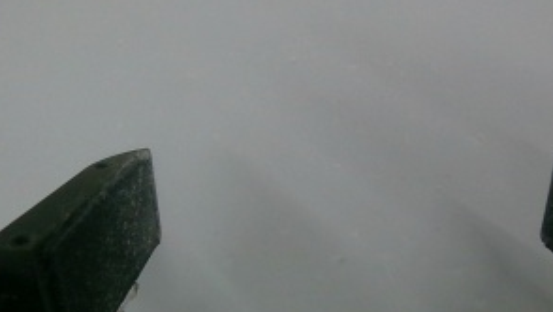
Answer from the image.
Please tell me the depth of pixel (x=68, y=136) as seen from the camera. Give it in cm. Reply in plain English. Approximately 14.2 cm.
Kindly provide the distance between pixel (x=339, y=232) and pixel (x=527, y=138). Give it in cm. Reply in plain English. 6.8 cm
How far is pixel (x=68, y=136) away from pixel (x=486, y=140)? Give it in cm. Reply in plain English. Estimated: 13.6 cm.
